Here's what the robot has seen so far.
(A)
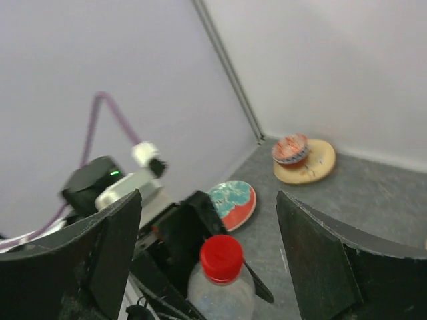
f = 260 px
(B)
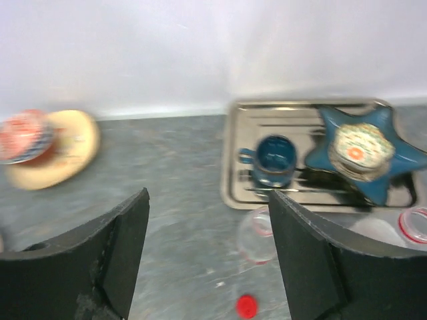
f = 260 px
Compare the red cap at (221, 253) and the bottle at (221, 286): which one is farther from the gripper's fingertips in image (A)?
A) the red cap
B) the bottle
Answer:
B
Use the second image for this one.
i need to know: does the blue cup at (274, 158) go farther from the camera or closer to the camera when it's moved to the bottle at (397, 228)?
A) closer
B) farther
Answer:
A
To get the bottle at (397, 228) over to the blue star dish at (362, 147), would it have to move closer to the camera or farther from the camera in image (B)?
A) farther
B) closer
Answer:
A
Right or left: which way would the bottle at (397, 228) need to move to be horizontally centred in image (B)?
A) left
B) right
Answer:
A
